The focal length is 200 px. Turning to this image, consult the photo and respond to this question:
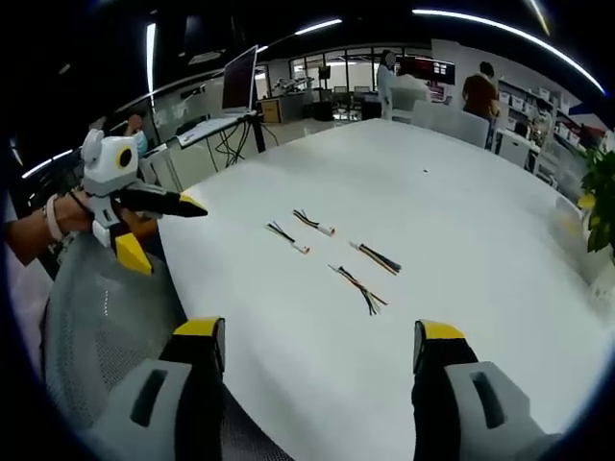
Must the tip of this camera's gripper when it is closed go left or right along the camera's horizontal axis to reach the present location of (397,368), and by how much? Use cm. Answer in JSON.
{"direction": "right", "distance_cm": 7.4}

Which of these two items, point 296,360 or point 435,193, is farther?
point 435,193

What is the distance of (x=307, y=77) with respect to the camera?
4.108m

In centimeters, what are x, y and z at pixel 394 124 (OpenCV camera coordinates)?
(43.7, -59.4, 92.3)

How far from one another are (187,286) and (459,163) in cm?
79.1

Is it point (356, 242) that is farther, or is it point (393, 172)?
point (393, 172)

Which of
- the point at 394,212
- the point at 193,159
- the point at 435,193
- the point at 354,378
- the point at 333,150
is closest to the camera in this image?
the point at 354,378

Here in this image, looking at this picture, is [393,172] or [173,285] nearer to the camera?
[173,285]

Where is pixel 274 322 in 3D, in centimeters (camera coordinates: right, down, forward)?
(-4.6, 10.3, 21.7)

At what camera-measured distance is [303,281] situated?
0.258 meters

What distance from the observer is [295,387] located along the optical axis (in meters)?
0.159

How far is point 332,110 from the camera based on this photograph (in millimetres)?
4237

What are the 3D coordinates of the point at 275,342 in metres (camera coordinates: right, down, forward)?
(-0.042, 0.120, 0.198)

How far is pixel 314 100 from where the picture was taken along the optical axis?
445.4 cm

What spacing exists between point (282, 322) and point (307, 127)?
426.5 centimetres

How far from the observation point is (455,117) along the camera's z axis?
725 mm

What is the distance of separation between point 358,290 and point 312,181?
29.5cm

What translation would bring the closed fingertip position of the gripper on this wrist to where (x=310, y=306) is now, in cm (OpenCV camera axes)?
(-1.5, 3.1, 10.2)

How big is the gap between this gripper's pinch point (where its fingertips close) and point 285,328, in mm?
107

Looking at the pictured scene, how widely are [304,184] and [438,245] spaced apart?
30.7 centimetres

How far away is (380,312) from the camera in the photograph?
0.700 ft

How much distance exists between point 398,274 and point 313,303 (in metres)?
0.117

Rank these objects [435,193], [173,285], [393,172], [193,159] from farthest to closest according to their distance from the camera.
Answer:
[193,159] → [393,172] → [435,193] → [173,285]

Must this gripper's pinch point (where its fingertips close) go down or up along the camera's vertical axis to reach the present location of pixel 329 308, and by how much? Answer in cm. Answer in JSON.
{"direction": "down", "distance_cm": 3.2}

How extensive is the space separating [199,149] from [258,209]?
166.96 inches

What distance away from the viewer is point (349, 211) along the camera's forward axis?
0.359m

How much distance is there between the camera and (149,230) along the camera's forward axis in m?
0.494
